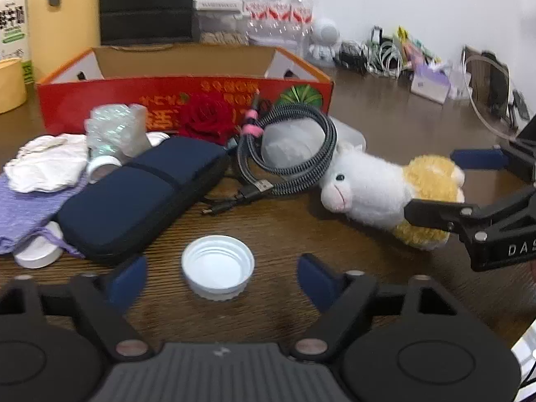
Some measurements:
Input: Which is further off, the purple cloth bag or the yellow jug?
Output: The yellow jug
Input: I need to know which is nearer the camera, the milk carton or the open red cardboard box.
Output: The open red cardboard box
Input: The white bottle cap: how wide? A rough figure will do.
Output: ~41 mm
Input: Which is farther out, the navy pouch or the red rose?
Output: The red rose
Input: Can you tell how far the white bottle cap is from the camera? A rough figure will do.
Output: ~171 mm
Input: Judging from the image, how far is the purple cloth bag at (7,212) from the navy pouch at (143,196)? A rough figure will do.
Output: ~116 mm
